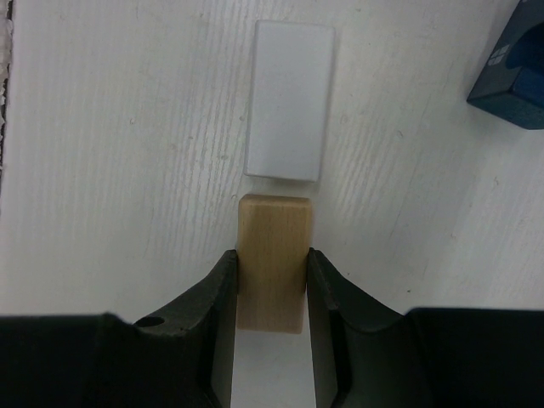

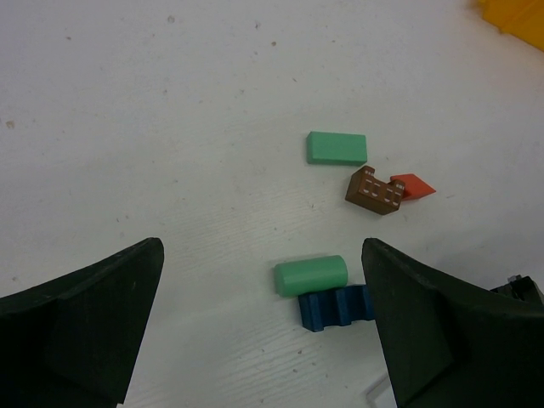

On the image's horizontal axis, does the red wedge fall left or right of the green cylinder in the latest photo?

right

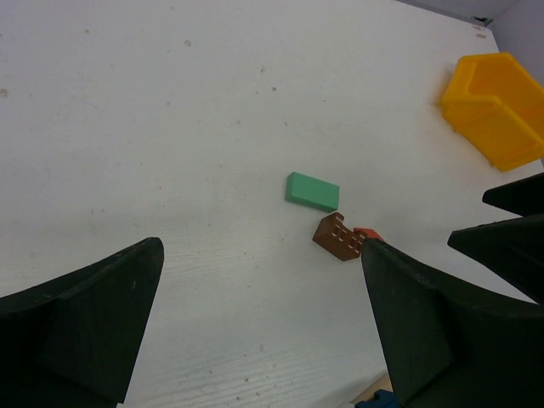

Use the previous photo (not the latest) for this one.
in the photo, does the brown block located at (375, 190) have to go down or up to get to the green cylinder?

down

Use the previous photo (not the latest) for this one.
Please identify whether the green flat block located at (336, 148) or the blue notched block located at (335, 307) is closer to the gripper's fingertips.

blue notched block

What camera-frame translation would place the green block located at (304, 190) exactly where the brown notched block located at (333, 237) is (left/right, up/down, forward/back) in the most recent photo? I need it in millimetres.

28 right, then 49 down, then 20 back

